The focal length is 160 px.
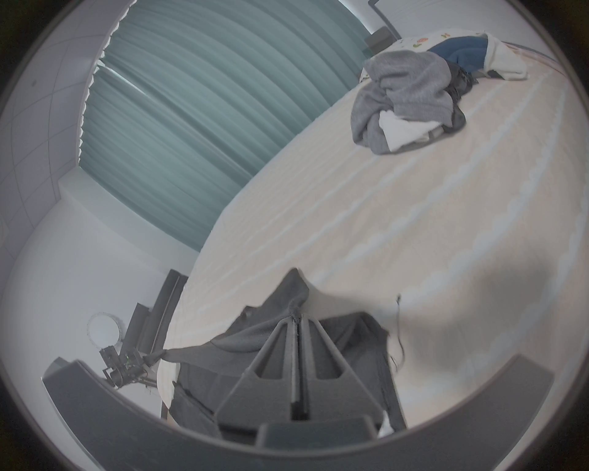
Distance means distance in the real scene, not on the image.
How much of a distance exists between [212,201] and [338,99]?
5.483 feet

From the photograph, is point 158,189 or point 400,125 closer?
point 400,125

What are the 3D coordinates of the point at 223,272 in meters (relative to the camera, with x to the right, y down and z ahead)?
(-0.236, 0.123, 0.498)

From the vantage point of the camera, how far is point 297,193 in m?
0.414

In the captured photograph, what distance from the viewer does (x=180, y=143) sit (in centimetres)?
122.9

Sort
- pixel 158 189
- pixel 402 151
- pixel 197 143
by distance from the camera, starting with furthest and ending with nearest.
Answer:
1. pixel 158 189
2. pixel 197 143
3. pixel 402 151

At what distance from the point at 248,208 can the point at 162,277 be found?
84.72 inches

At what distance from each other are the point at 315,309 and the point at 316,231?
0.127m

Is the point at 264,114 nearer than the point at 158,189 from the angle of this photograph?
Yes

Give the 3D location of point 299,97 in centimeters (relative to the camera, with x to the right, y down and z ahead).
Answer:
(4.1, -112.4, 104.5)

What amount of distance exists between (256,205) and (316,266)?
494 millimetres

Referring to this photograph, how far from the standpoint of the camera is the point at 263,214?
20.23 inches

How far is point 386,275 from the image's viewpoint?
0.145 metres

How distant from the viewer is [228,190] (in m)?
1.643

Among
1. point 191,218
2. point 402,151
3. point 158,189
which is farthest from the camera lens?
point 191,218

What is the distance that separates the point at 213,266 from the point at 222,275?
0.622 ft

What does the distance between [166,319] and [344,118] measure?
2631 mm

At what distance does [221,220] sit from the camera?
1239 millimetres

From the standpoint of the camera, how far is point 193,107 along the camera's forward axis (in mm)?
1020

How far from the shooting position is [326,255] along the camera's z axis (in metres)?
0.221

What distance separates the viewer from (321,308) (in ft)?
0.588

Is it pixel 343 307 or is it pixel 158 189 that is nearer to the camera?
pixel 343 307

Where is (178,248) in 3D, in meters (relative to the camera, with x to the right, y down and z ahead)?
(-1.814, 0.198, 2.138)
